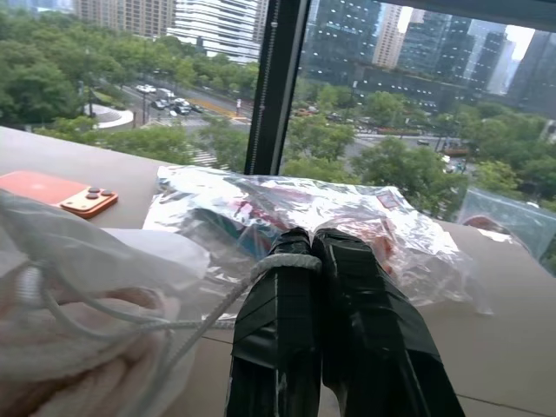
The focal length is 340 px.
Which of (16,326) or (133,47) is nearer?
(16,326)

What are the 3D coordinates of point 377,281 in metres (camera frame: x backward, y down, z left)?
(-0.068, 0.014, -0.021)

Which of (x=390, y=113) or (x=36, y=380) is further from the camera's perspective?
(x=390, y=113)

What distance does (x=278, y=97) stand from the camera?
724mm

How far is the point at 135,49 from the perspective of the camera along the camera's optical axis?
1.031 meters

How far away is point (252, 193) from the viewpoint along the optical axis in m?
0.416

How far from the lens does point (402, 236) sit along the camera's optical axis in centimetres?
38.1

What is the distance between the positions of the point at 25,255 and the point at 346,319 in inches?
5.53

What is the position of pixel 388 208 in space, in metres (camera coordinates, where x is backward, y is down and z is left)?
(-0.446, 0.002, -0.151)

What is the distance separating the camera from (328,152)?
1.041 meters

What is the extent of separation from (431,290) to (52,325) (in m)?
0.355

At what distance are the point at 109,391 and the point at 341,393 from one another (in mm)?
138

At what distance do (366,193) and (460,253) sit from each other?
5.48 inches

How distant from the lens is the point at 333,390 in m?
0.064

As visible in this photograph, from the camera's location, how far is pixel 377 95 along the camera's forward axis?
3.121ft

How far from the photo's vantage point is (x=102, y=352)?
0.154m

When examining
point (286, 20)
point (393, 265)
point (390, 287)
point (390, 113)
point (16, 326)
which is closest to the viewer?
point (390, 287)

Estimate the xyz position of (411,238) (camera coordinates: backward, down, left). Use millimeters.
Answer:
(-384, 35, -155)

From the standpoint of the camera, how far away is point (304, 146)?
1.041 m

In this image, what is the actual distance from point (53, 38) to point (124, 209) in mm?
932

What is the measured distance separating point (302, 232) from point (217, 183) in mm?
354

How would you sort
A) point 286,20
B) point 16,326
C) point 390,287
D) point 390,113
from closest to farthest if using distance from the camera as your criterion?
point 390,287 → point 16,326 → point 286,20 → point 390,113
